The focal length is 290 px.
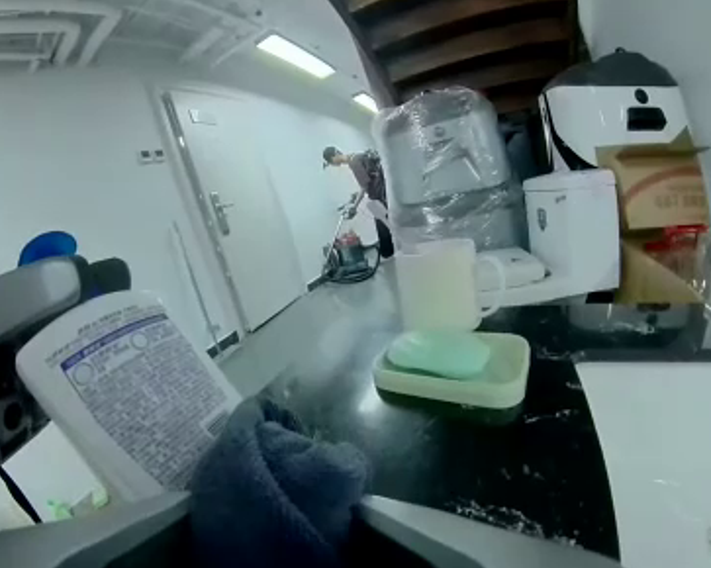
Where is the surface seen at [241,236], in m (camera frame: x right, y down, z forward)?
(-0.897, -0.413, 2.296)

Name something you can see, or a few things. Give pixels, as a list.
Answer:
- soap dispenser (136, 386)
- dark cloth (265, 490)

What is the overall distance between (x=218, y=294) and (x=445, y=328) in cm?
202.5

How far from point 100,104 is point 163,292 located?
4.365 ft

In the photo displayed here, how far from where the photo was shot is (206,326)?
1.88 m

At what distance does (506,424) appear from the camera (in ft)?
0.60

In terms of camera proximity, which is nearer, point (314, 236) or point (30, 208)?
point (30, 208)

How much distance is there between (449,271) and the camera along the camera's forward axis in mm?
294

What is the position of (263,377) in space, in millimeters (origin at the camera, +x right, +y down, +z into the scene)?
(-524, 535, 1593)

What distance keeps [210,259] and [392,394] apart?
208.0 centimetres

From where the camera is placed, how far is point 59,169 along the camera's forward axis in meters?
1.12

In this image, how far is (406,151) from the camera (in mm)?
1255

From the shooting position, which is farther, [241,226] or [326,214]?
[326,214]

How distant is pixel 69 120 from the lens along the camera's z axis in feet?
3.86

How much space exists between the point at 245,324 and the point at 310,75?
330.5cm

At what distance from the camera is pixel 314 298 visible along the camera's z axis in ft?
9.37

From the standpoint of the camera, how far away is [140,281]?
149.1 cm

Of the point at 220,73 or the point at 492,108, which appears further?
the point at 220,73
